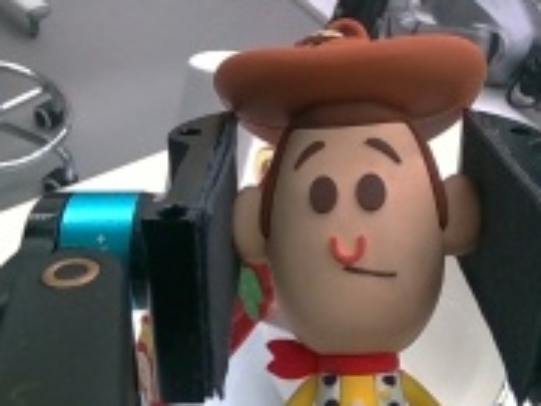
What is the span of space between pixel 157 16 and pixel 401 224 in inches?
74.47

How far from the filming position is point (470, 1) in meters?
1.927

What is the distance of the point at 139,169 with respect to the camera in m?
0.508

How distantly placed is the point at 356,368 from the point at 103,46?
1.719 metres

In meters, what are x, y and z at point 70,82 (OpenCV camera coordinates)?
(-0.479, -0.290, 1.568)

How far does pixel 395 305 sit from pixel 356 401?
0.017 metres

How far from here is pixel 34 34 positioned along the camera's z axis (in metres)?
1.664

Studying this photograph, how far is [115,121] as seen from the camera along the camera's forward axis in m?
1.506

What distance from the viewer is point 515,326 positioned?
0.090 m

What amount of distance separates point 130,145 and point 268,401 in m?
1.171

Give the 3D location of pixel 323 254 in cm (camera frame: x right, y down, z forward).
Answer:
(0.8, 0.7, 9.6)

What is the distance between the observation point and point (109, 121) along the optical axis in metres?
1.501

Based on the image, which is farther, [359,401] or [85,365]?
[359,401]

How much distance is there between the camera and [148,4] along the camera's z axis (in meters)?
1.915

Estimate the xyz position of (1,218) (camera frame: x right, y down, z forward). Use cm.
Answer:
(-18.0, 1.0, 44.3)

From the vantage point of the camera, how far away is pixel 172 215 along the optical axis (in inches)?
3.25

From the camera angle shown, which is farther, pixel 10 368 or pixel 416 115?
pixel 416 115

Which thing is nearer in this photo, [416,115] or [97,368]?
[97,368]

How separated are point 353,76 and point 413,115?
12 mm

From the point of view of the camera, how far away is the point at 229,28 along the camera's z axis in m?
1.932

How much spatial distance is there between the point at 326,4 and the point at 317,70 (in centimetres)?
217.5
